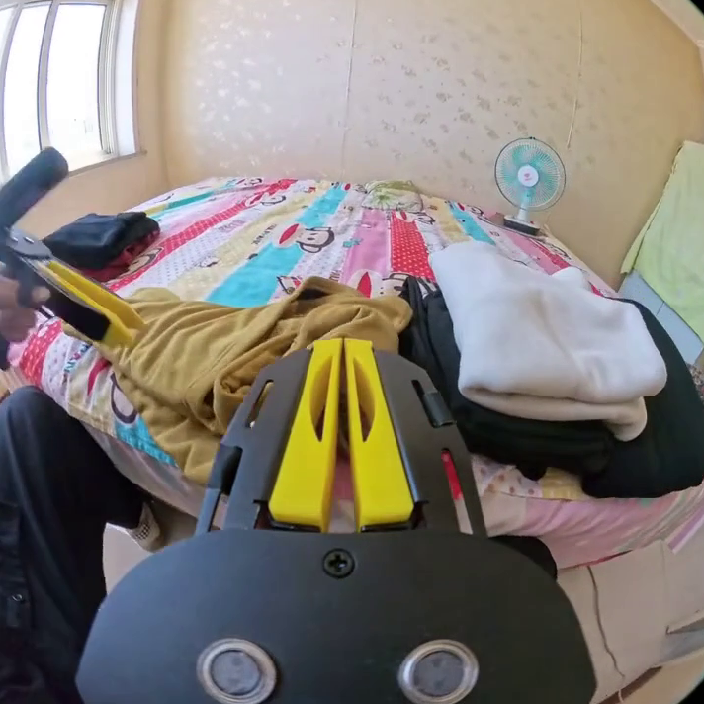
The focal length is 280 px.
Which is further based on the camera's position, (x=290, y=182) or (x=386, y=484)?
(x=290, y=182)

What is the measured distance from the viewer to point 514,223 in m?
1.281

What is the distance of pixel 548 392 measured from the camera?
0.201 m

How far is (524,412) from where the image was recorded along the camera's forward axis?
218mm

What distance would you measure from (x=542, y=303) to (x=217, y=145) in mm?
2202

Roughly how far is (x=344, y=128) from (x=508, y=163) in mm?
975

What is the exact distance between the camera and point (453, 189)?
1.499m

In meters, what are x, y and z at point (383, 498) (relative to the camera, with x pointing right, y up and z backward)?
(0.008, -0.036, -0.063)

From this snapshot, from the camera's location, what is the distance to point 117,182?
48.13 inches

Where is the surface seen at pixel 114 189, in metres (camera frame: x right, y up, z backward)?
(-1.540, 1.065, -1.219)

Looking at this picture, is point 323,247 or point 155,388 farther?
point 323,247

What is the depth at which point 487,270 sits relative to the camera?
1.016 ft

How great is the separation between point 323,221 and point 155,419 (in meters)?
0.857

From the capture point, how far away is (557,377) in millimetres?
198

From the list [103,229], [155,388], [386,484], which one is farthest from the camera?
[103,229]

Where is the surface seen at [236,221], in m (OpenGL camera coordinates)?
(-0.392, 0.446, -0.848)

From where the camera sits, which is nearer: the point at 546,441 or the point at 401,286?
the point at 546,441

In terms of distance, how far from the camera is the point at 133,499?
548 mm

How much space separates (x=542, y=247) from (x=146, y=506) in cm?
185.8

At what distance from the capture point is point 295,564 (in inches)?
1.74

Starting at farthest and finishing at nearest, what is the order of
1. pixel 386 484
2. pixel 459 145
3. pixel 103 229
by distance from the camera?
pixel 459 145 → pixel 103 229 → pixel 386 484

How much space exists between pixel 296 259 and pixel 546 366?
2.020ft

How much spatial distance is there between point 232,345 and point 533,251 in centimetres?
124.9
